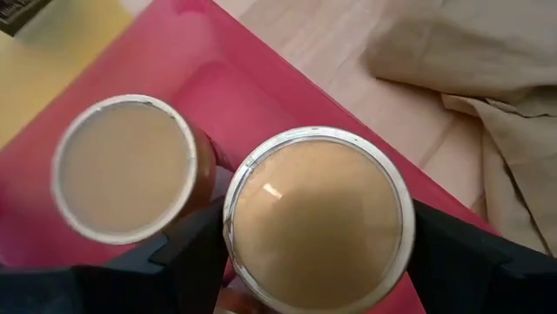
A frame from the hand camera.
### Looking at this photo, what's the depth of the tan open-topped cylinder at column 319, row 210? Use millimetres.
83 mm

